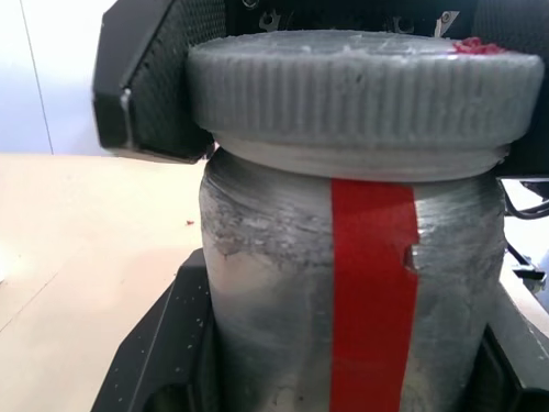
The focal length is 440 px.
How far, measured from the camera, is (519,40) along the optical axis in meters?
0.064

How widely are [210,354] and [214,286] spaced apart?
0.033ft

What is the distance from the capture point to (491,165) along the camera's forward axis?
0.057 meters

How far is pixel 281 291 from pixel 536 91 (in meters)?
0.043

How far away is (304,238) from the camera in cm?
5.4

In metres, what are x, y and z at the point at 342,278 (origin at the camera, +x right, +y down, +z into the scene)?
(0.008, 0.009, 0.053)

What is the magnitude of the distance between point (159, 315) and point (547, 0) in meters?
0.072

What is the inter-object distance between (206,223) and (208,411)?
0.089 ft

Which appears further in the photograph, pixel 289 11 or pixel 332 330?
pixel 289 11

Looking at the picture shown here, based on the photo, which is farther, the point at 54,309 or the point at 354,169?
the point at 54,309

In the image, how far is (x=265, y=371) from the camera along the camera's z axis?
0.196ft

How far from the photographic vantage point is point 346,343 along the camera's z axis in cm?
5.5

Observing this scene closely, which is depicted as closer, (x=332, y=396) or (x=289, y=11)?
(x=332, y=396)

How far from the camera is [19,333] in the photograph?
0.299 metres

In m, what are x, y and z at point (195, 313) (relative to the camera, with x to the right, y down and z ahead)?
(-0.012, 0.016, 0.065)

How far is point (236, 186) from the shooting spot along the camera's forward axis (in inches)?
2.31

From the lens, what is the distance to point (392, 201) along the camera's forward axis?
5.4cm

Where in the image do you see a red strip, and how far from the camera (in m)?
[366, 337], 0.055 m
